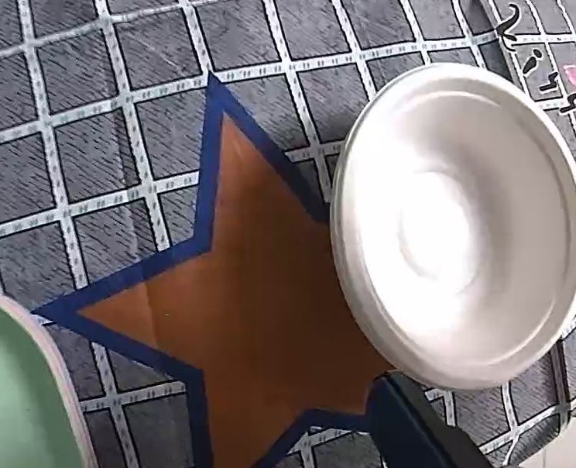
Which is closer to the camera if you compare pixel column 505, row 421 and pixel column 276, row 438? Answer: pixel column 276, row 438
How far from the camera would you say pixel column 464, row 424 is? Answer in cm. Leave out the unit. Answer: 22.5
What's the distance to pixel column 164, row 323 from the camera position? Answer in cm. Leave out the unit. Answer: 19.3
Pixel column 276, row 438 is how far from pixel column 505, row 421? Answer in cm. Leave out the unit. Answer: 13.2
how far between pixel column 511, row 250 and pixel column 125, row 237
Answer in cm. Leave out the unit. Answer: 17.7
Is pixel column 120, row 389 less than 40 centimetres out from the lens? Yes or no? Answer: Yes.
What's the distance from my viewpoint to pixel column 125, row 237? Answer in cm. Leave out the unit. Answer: 19.2
